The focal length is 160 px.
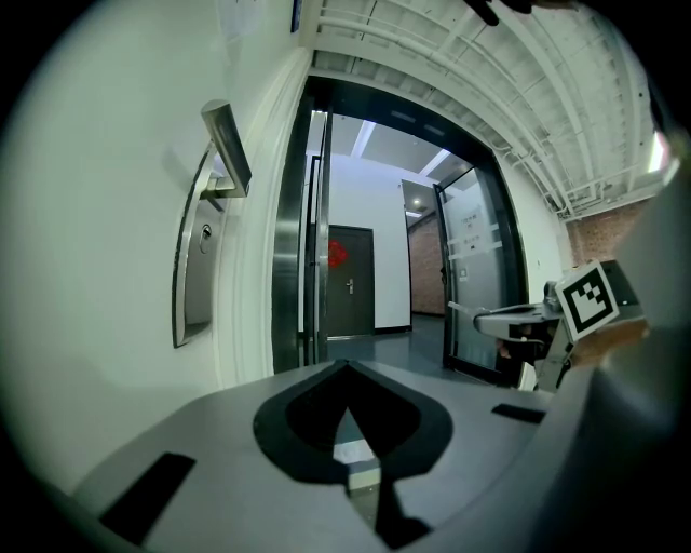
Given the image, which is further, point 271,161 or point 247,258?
point 271,161

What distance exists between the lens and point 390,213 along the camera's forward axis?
366.4 cm

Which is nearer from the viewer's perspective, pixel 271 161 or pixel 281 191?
pixel 271 161

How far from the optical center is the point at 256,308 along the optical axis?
28.2cm

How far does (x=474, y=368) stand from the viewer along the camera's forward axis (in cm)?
124.2

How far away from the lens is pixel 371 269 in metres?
3.35

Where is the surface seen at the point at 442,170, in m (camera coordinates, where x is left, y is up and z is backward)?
(-2.794, 3.036, -3.741)

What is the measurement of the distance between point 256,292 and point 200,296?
122 millimetres

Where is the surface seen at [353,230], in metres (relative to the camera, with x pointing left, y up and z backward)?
(-0.206, 0.978, -3.378)

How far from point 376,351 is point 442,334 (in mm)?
1526

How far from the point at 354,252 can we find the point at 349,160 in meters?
2.47

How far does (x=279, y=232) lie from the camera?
0.52 metres

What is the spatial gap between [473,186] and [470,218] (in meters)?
0.36

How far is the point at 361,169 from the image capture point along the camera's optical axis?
366.2cm

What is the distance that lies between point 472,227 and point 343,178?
3083 mm

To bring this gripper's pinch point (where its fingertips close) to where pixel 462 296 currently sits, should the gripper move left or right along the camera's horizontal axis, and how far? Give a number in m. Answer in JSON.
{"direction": "right", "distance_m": 1.250}

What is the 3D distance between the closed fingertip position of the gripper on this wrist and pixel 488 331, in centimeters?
20.8

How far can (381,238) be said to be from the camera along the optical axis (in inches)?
138.29

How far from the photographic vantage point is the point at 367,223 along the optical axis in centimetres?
348.2

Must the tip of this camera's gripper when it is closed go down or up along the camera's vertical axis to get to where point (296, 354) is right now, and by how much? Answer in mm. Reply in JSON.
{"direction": "down", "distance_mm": 202}

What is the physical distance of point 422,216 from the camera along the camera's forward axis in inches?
174.27

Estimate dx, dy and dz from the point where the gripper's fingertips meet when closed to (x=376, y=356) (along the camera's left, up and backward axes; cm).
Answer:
(-44.3, -106.7, -200.3)

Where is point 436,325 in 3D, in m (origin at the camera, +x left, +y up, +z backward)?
(-2.227, -1.179, -3.519)

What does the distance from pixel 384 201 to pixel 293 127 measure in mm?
3511

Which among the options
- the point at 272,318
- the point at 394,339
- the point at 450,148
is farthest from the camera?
the point at 394,339

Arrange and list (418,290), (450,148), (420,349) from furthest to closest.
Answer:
(418,290) > (420,349) > (450,148)

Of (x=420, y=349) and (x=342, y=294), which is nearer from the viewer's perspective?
(x=420, y=349)
